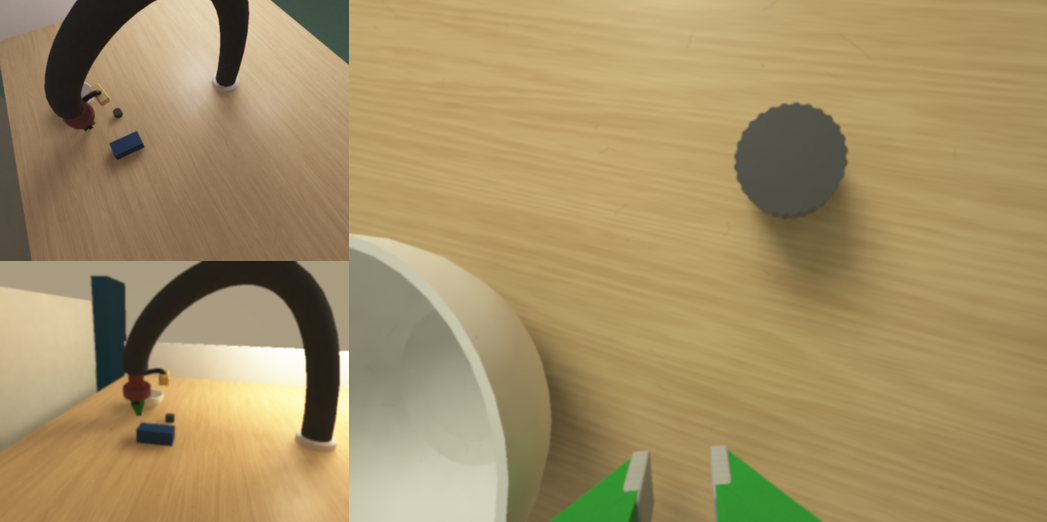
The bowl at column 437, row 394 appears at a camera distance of 14.5 centimetres.
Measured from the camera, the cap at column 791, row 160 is 9.3 centimetres away.
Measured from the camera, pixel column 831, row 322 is 11.2 centimetres away.
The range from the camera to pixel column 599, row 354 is 13.1 centimetres.
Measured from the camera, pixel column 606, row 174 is 12.7 centimetres away.
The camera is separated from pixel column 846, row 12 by 10.7 centimetres.
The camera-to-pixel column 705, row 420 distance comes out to 12.3 centimetres.
